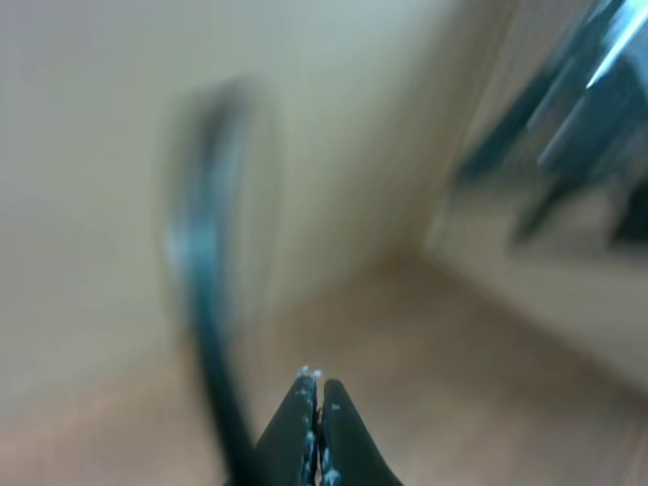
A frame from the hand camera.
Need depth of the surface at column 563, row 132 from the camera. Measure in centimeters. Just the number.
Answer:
18.6
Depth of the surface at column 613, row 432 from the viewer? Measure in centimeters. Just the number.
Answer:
64.2
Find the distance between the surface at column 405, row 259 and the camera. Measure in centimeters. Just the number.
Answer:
94.4
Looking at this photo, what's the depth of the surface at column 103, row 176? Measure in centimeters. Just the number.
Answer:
40.5
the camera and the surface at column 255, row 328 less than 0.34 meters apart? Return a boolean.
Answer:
false
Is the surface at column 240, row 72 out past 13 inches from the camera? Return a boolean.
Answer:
true
